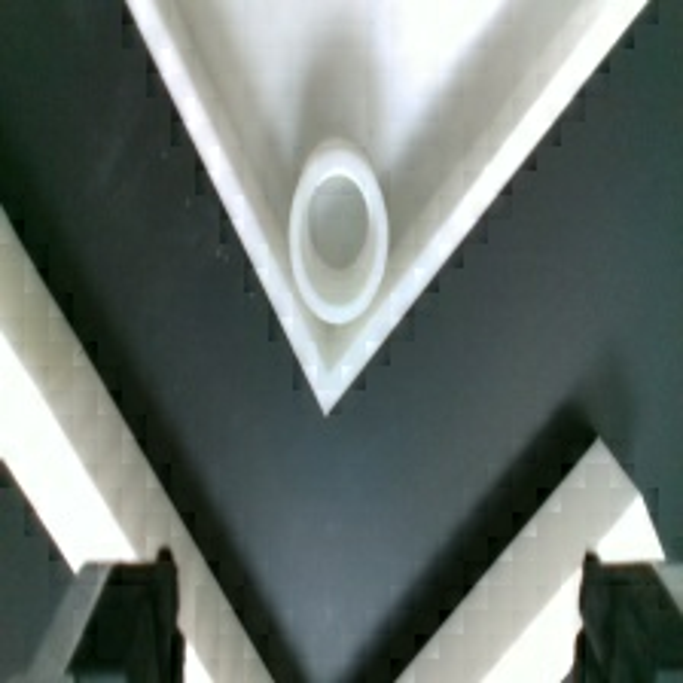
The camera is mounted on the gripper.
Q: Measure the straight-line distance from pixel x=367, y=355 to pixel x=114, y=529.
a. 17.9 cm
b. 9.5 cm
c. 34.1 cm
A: b
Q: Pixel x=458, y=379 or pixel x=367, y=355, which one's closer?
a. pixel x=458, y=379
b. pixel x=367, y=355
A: b
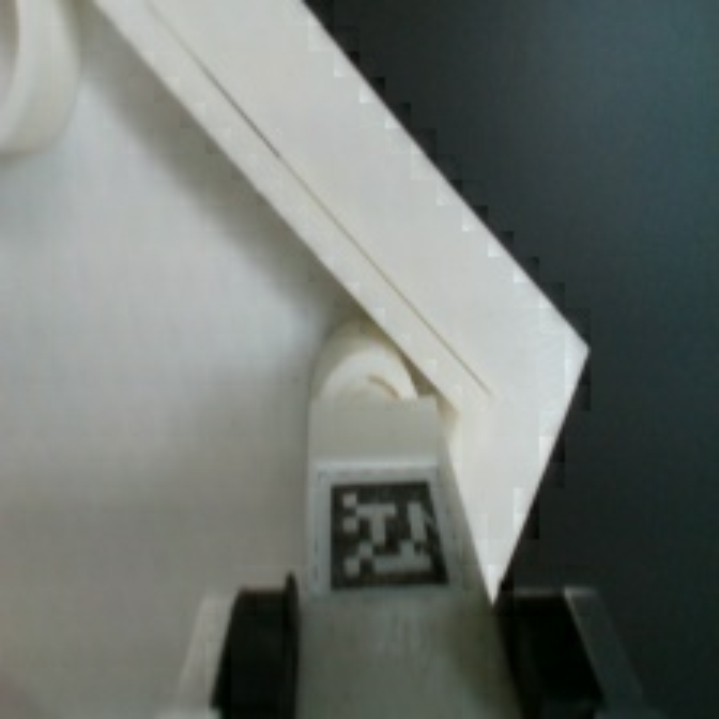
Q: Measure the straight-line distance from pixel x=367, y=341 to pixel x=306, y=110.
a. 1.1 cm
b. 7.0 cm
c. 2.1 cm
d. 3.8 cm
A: d
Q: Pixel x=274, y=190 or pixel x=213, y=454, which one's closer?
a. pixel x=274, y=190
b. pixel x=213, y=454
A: a
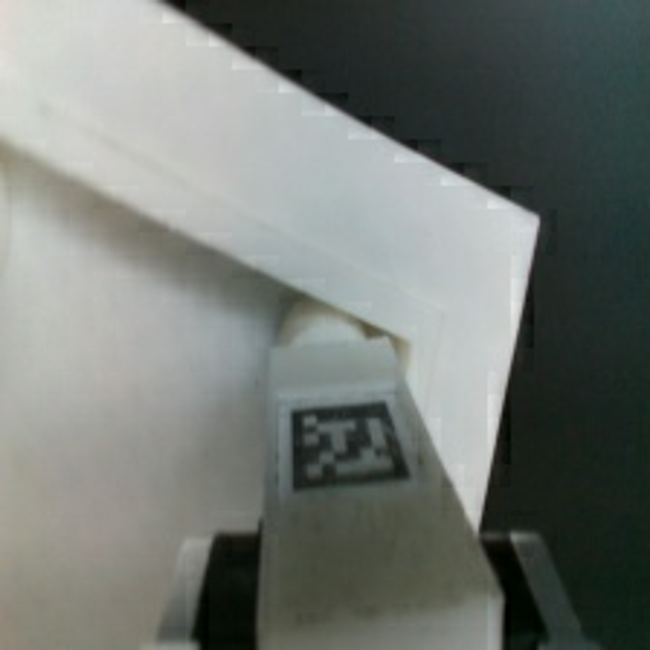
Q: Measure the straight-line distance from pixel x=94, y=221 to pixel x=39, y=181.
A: 1.7 cm
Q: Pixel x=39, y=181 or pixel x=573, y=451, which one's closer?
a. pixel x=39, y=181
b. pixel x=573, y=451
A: a
